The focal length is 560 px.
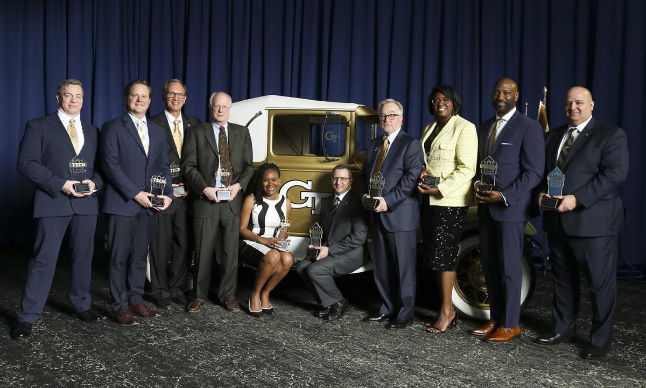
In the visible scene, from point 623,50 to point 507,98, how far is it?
3.70 m

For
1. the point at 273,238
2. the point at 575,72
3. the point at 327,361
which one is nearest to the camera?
the point at 327,361

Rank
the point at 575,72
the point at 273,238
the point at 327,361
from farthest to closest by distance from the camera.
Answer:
1. the point at 575,72
2. the point at 273,238
3. the point at 327,361

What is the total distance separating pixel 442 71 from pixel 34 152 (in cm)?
509

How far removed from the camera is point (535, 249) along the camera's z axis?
24.2 ft

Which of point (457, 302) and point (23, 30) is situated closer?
point (457, 302)

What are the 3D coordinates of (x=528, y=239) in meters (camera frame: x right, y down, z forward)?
(1.81, 0.40, 4.90)

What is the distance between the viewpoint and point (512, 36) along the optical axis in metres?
7.24

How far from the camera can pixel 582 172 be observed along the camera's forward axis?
384 cm

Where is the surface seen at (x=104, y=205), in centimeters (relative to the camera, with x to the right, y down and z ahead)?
(-169, 9, 434)

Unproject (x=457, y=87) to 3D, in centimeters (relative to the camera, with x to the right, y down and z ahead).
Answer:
(177, -140, 734)

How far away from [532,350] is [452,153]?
5.08 feet

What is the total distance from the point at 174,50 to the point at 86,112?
1.62 meters

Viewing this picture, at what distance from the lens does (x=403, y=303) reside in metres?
4.50

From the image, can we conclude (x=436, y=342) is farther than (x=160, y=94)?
No

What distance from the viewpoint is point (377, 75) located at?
24.7ft

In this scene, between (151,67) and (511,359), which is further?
(151,67)

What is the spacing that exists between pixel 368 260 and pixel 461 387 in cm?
173

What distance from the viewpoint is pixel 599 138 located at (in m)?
3.82

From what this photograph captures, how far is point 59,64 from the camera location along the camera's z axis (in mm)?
8242

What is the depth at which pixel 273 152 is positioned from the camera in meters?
5.13

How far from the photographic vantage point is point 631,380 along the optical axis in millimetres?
3512

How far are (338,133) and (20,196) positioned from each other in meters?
5.34
